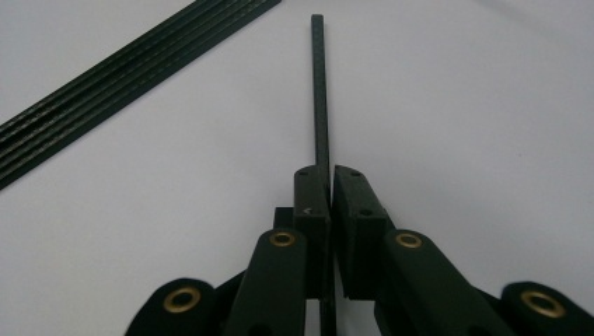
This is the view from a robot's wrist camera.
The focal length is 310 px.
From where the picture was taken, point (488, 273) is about 0.101 m away.
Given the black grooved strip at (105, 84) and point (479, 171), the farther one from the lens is the black grooved strip at (105, 84).
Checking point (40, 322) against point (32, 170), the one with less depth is point (40, 322).
